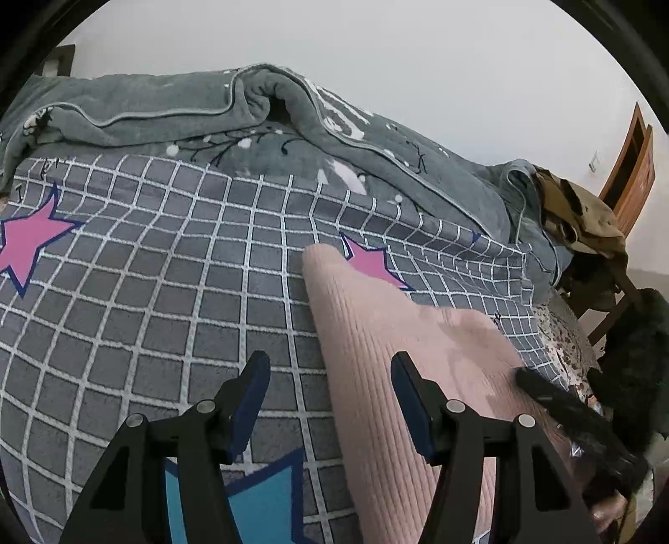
lens-to-grey checked bedsheet at x=167, y=260 distance:
22.3 cm
pixel of the rumpled grey blanket:
x=251, y=113
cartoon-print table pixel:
not in the image
